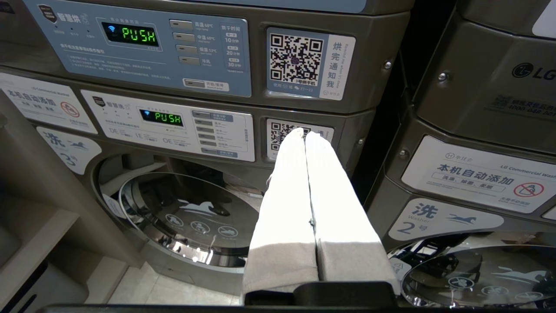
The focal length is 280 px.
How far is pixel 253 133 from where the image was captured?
17.15 inches

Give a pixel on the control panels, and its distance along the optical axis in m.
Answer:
[143, 52], 0.355 m

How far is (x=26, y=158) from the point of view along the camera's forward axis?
0.677 m

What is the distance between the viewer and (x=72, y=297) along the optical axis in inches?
38.65

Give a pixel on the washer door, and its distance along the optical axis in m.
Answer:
(190, 217), 0.717 m

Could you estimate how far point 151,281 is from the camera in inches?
46.20

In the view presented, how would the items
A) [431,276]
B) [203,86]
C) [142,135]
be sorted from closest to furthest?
[203,86] < [142,135] < [431,276]

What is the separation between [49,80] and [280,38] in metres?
0.376

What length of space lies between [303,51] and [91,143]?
1.473ft

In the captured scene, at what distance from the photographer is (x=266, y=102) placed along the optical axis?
387 mm

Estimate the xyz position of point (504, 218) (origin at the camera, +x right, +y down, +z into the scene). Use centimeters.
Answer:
(36.0, 9.6, 45.2)

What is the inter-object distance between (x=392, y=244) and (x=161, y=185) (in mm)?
533

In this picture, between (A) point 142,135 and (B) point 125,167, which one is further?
(B) point 125,167

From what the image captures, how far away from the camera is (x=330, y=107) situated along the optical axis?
14.95 inches

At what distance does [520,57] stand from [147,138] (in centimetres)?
50.9

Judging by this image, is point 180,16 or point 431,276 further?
point 431,276

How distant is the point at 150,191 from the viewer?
2.342 ft

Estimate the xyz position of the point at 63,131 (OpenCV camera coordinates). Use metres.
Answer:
(-0.408, -0.052, 0.534)

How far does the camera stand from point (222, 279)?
3.297 ft
